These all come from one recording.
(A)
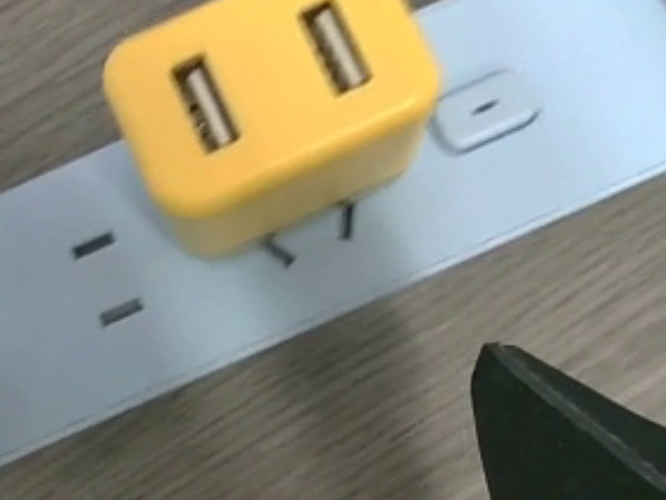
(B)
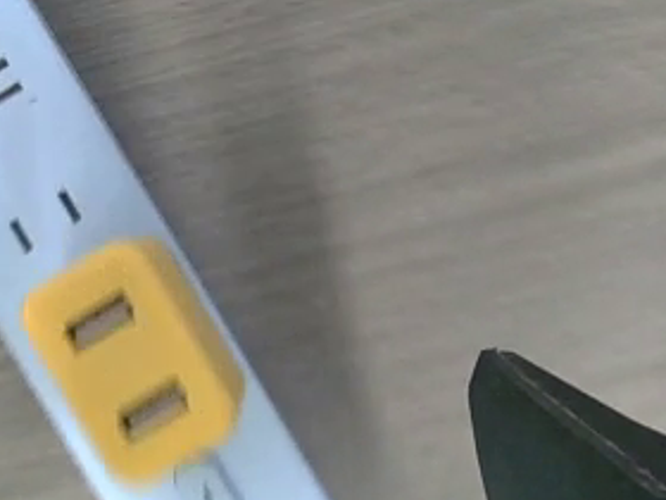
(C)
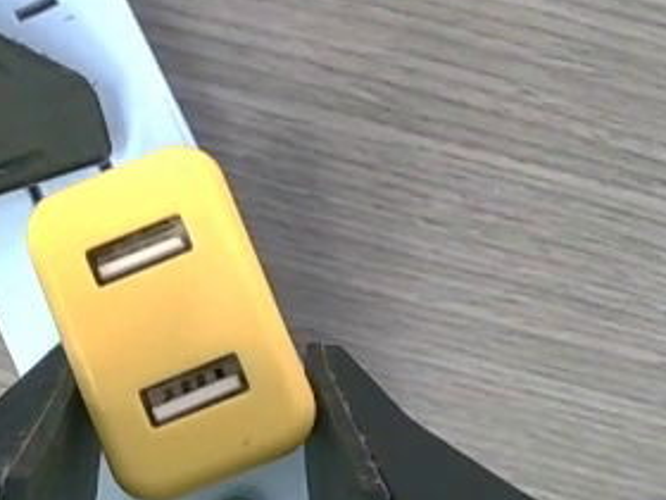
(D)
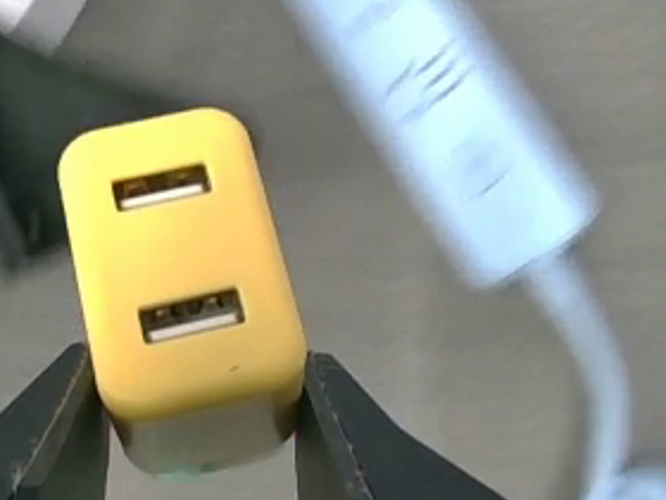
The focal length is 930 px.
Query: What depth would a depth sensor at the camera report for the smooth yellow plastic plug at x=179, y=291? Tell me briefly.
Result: 0.112 m.
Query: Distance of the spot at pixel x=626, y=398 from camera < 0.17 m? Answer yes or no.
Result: No.
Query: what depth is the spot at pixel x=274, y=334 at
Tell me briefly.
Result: About 0.112 m from the camera.
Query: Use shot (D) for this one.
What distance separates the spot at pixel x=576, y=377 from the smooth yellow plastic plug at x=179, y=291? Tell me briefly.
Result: Roughly 0.251 m in a straight line.
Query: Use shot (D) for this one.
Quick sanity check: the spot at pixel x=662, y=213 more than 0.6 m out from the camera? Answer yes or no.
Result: No.
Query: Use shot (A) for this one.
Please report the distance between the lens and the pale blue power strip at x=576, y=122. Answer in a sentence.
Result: The camera is 0.165 m from the pale blue power strip at x=576, y=122.
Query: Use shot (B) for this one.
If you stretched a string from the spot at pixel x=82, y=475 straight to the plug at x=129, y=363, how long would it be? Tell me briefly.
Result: approx 0.087 m
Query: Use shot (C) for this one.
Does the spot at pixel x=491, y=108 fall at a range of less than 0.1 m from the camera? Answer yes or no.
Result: No.
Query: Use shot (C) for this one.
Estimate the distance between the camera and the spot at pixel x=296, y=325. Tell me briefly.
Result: The camera is 0.188 m from the spot at pixel x=296, y=325.
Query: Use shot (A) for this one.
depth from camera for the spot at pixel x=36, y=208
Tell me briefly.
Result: 0.159 m or so.
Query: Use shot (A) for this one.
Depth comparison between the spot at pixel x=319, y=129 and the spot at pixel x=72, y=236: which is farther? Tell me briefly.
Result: My answer is the spot at pixel x=72, y=236.
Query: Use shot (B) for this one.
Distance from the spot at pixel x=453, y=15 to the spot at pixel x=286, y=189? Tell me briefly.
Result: approx 0.059 m
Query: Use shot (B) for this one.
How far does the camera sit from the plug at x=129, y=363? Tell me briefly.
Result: I'd say 0.157 m.
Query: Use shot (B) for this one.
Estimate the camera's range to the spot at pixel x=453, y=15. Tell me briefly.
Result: Roughly 0.236 m from the viewpoint.
